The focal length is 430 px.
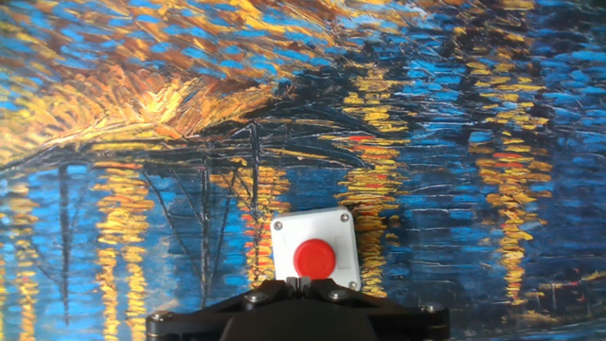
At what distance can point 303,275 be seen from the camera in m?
0.32

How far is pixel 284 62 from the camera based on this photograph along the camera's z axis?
1.324ft

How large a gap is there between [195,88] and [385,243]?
9.10 inches

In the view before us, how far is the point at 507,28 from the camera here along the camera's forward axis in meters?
0.40

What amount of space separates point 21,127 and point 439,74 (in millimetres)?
399

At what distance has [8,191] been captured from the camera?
41.0cm

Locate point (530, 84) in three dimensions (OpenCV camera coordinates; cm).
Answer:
(20.8, -7.6, 39.8)

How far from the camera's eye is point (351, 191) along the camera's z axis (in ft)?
1.31

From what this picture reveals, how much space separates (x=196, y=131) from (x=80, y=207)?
0.13 meters

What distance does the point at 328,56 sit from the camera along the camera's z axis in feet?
1.32

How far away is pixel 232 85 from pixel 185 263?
174 mm

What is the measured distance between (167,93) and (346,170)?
184mm

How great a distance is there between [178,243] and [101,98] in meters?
0.15

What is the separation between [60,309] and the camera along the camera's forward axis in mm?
409

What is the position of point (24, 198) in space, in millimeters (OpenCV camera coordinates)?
(-268, 30, 409)

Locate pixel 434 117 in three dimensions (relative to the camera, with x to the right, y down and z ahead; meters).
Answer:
(0.120, -0.046, 0.400)

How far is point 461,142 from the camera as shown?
0.40 meters

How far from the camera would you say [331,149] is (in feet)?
1.32
